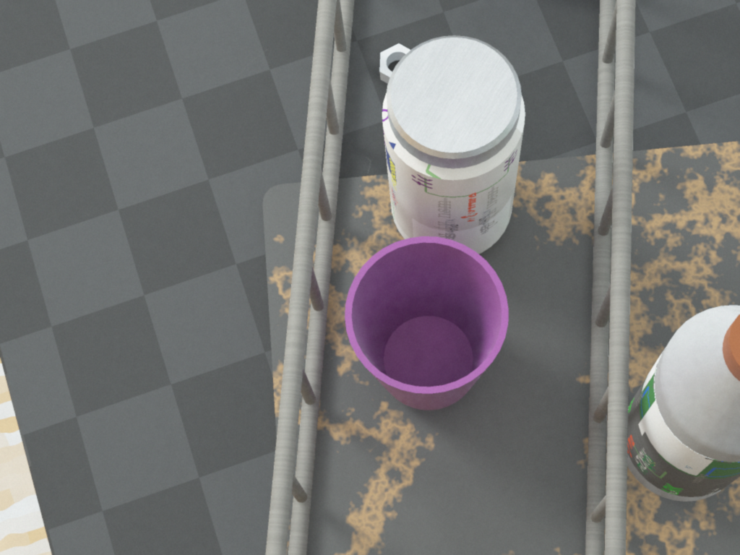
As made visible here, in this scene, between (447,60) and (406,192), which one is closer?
(447,60)

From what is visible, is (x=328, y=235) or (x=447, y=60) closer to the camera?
(x=447, y=60)

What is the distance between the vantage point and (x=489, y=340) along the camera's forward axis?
0.63 m

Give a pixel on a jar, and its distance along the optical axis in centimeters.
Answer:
[453,141], 56.9 centimeters

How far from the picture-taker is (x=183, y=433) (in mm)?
679

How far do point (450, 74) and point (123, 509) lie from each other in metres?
0.27

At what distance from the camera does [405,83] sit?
578 mm

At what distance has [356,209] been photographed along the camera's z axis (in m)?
0.71

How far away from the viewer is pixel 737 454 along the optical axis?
53.2 centimetres

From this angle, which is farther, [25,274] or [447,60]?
[25,274]

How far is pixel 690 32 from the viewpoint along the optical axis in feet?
2.40

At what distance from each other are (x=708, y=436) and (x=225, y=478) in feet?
0.83

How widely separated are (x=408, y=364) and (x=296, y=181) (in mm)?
118

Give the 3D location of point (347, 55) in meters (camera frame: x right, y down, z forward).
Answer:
(-0.012, -0.120, 0.727)

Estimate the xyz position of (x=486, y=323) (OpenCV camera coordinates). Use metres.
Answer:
(0.055, 0.022, 0.634)

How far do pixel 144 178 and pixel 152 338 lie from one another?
0.09m

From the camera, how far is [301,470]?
659 mm

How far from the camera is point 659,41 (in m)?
0.73
